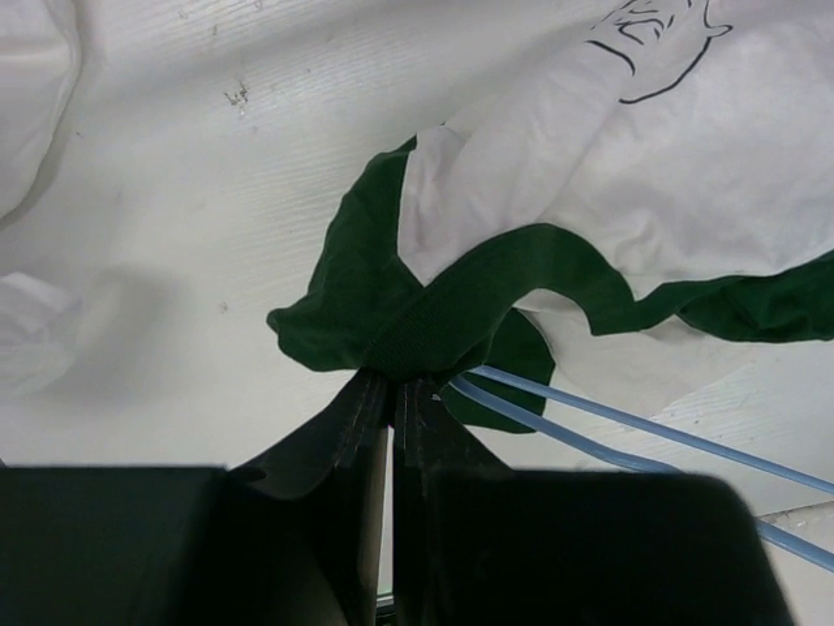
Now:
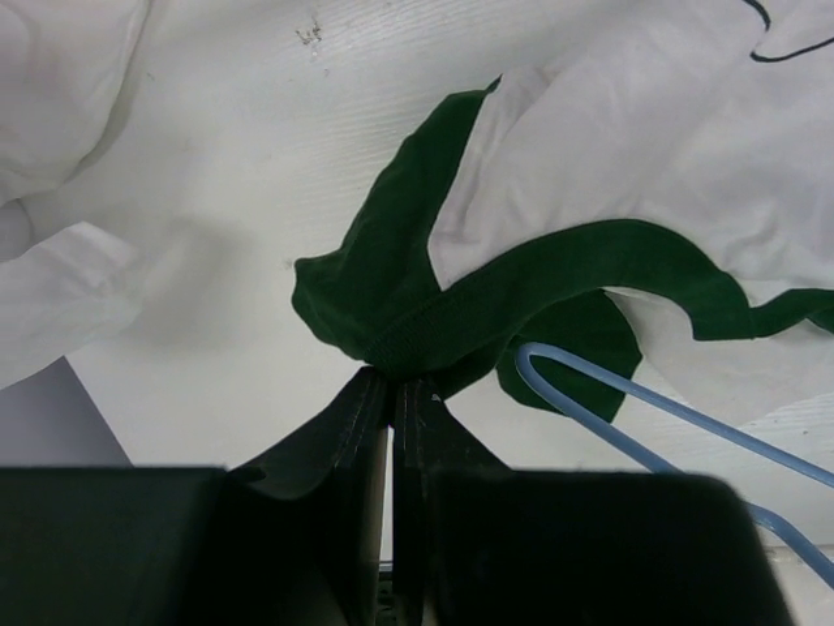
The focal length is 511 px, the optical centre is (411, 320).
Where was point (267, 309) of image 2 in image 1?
[204, 353]
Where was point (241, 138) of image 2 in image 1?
[173, 191]
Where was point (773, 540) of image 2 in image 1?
hidden
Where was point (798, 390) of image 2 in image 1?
[685, 384]
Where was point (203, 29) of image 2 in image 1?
[135, 92]
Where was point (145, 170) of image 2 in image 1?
[74, 224]
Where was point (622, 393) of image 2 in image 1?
[544, 398]
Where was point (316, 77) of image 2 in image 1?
[244, 133]
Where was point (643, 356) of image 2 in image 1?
[556, 364]
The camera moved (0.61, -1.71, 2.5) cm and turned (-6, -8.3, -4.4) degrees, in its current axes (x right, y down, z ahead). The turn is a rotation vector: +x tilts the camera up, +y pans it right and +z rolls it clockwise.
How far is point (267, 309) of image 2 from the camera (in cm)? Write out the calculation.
Match in image 1: (204, 353)
Lens distortion: small
Corrected for the turn = (204, 353) rotated by (6, 8.3, 4.4) degrees = (286, 287)
Disparity in y = 287 - 309 = -22 px
Pixels from centre = 287 - 320 = -33 px
Depth = (focal length · move down - pixels from centre · move ahead) / disparity = (511 · (-1.71) - (-33) · 2.5) / (-22) = (-873.81 - (-82.5)) / (-22) = -791.31 / (-22) = 36.0 cm
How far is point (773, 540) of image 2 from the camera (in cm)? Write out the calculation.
Match in image 1: hidden, so can't triangulate
Estimated depth ≈ 37.7 cm
